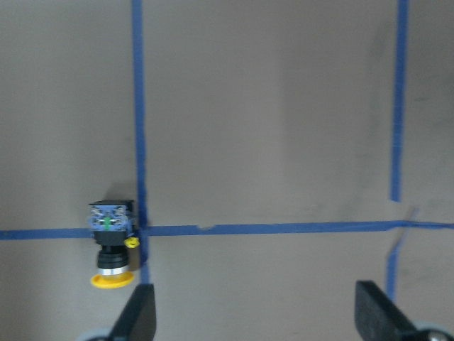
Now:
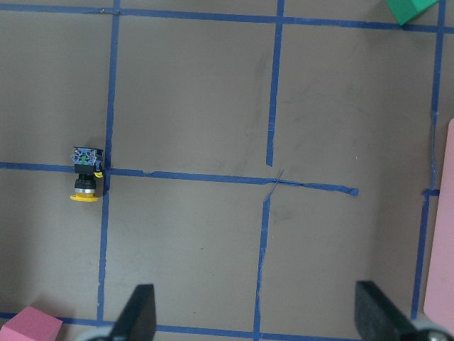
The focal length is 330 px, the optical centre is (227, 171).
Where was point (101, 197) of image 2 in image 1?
[136, 272]
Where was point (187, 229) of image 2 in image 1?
[274, 307]
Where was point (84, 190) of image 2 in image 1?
[111, 271]
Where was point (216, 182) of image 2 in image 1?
[313, 233]
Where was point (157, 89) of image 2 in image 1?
[208, 97]
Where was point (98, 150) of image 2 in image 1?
[127, 204]
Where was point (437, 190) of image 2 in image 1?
out of view
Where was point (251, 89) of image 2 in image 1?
[359, 82]
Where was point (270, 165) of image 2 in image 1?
[397, 200]
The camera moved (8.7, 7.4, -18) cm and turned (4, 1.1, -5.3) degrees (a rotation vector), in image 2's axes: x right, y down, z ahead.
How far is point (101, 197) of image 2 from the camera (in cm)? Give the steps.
Same point in image 1: (136, 272)
Lens distortion: small
Corrected for the turn = (136, 272) rotated by (-4, -1.1, 5.3) degrees = (117, 289)
Shift in y = 289 - 197 = 92 px
Pixels from centre = 289 - 171 = 118 px
Depth = (focal length * move down - pixels from centre * move ahead) / shift = (330 * 7.4 - 118 * (-18)) / 92 = (2442 - (-2124)) / 92 = 4566 / 92 = 49.6 cm
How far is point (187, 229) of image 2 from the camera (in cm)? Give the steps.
Same point in image 1: (274, 307)
Lens distortion: small
Corrected for the turn = (274, 307) rotated by (-4, -1.1, 5.3) degrees = (255, 338)
Shift in y = 338 - 229 = 109 px
Pixels from centre = 338 - 171 = 167 px
Depth = (focal length * move down - pixels from centre * move ahead) / shift = (330 * 7.4 - 167 * (-18)) / 109 = (2442 - (-3006)) / 109 = 5448 / 109 = 50.0 cm
